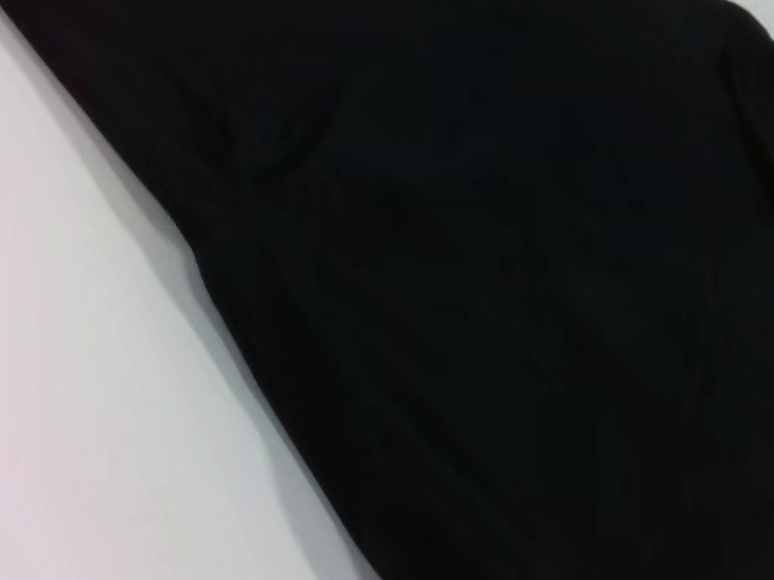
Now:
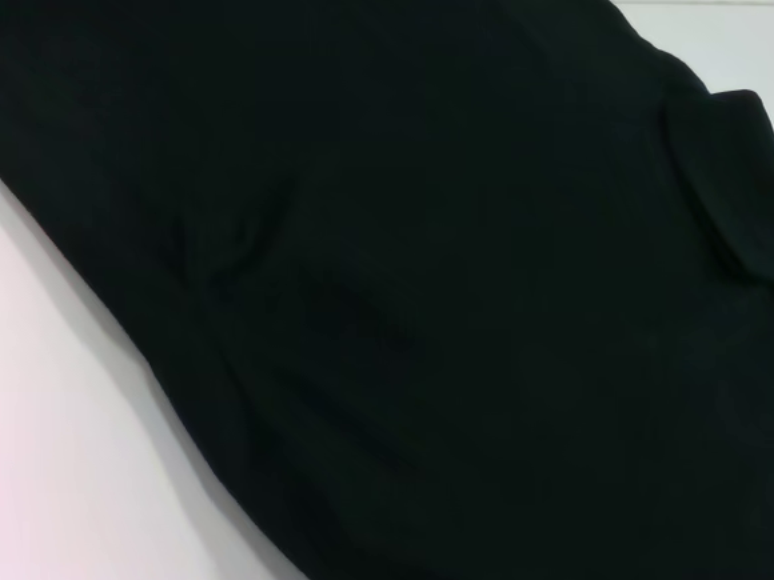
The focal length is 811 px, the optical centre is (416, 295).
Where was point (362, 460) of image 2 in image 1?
[412, 366]
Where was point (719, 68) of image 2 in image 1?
out of view
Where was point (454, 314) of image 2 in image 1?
[507, 236]
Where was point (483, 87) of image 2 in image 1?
[540, 24]
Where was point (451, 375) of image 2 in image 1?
[503, 293]
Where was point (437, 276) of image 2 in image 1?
[490, 200]
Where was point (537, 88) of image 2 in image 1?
[595, 28]
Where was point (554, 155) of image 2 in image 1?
[612, 92]
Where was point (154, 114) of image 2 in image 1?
[209, 31]
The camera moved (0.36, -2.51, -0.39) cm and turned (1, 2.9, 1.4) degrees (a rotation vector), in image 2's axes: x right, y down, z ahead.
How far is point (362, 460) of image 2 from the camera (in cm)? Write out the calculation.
Same point in image 1: (412, 366)
Lens distortion: small
Without the rotation = (412, 366) rotated by (-1, -2.9, -1.4) degrees = (373, 381)
Shift in y = 381 − 460 = -79 px
Pixels from centre = 381 − 295 = 86 px
Depth = (focal length × move down − pixels from centre × move ahead) ÷ shift = (811 × (-2.51) − 86 × (-0.39)) ÷ (-79) = (-2035.61 − (-33.54)) ÷ (-79) = -2002.07 ÷ (-79) = 25.3 cm
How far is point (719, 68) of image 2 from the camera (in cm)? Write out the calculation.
Same point in image 1: out of view, so can't triangulate
Depth ≈ 63.0 cm
